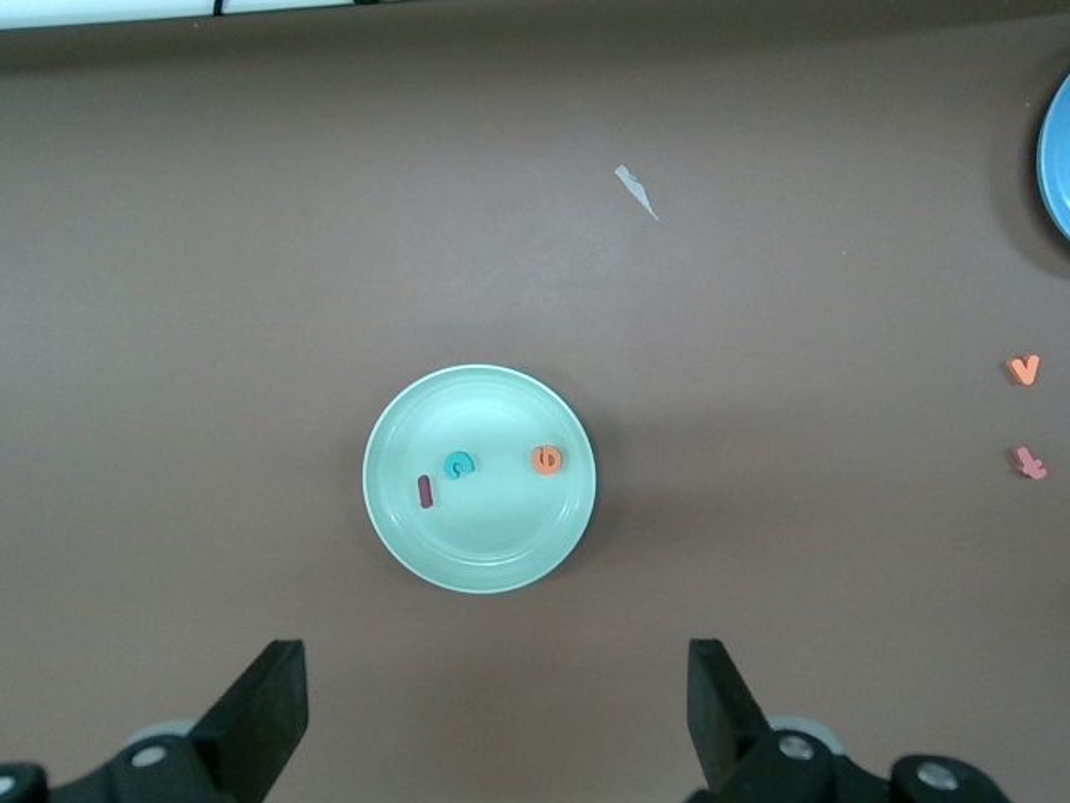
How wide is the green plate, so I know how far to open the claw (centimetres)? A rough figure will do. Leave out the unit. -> 20
